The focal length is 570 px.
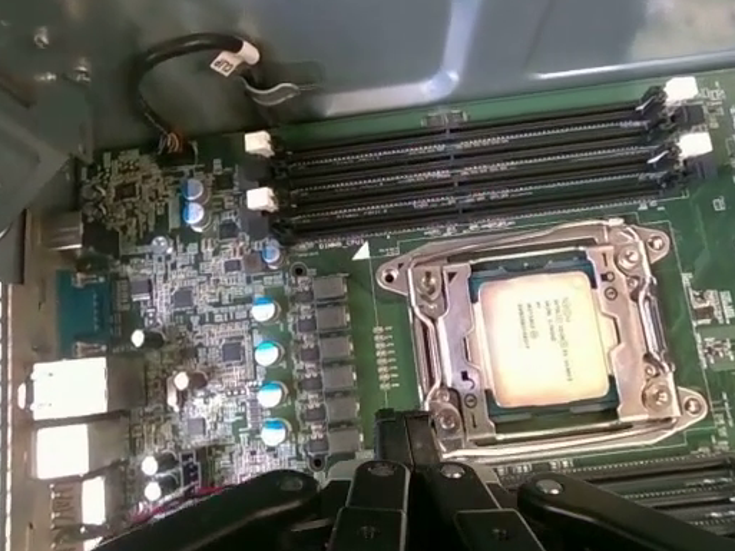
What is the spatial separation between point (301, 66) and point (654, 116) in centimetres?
12.3

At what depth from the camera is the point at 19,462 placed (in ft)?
0.54

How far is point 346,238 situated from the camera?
0.20 metres

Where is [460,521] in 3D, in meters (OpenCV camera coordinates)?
(0.016, 0.041, 0.095)

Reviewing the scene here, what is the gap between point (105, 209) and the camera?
20.9cm

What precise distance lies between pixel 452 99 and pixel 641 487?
14.7cm

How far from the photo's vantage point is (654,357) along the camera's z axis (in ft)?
0.61

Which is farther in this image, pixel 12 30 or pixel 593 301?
pixel 593 301

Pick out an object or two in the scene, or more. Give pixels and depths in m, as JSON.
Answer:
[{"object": "cpu cover", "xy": [645, 341], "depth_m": 0.187}]

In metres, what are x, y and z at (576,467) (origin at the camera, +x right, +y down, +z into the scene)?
(0.068, 0.063, 0.186)

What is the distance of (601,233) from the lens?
0.640ft

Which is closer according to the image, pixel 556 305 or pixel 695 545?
pixel 695 545

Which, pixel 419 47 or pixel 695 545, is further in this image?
pixel 419 47

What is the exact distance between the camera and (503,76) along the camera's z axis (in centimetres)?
19.7

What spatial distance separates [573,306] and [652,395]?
0.122ft

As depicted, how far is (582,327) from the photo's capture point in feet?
0.61

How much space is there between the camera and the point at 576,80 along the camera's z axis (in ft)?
0.67
